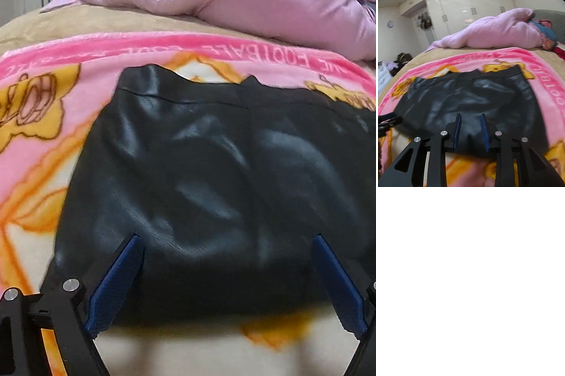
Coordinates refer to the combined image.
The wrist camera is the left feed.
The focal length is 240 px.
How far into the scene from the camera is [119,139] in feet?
0.561

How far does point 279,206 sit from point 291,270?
44 mm

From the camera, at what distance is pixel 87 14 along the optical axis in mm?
705

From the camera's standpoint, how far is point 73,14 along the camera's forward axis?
720 mm

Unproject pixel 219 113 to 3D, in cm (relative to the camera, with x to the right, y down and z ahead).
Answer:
(2.6, -6.5, 19.9)

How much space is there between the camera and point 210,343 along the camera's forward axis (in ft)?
0.431

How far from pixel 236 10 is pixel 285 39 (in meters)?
0.179

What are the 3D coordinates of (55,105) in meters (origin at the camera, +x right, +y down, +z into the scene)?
(-0.185, -0.107, 0.274)

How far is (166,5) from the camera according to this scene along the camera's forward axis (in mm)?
629

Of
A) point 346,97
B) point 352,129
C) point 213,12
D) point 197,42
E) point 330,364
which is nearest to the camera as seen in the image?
point 330,364

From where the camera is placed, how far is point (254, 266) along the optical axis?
0.402 ft

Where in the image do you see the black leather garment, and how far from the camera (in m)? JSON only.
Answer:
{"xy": [246, 177], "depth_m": 0.161}

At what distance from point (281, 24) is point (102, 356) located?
30.93 inches

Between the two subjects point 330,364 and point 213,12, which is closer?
point 330,364

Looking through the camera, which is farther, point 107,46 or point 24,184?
point 107,46

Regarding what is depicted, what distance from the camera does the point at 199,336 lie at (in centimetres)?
13.4

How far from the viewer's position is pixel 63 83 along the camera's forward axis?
29.0cm

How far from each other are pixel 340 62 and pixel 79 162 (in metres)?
0.683
